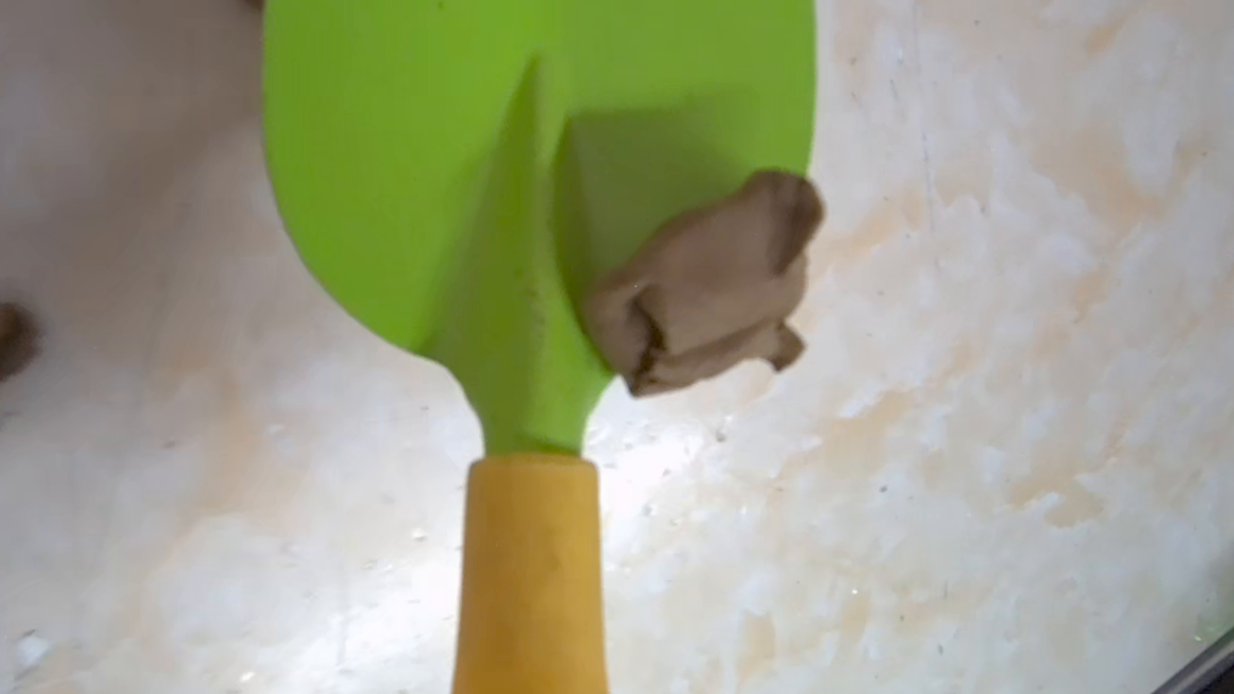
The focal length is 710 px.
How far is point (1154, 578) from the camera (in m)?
0.28
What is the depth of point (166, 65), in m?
0.14
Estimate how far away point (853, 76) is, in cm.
18.9
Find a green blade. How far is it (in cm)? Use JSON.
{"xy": [545, 10], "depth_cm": 9.3}
